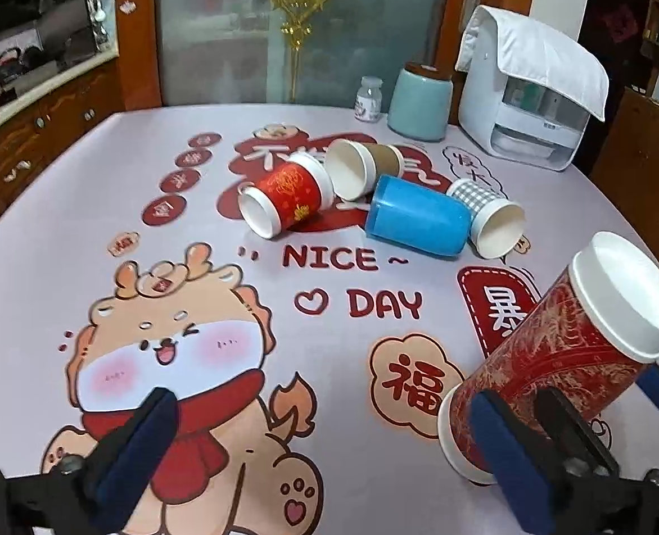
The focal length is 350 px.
Question: Could you estimate how far the surface at x=423, y=510 is from the camera?
Answer: 18.4 centimetres

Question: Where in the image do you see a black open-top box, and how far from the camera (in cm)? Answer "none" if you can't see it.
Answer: none

Question: The surface at x=452, y=336 is how far from the camera?
Answer: 29.4 centimetres

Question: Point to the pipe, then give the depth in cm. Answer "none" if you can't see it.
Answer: none

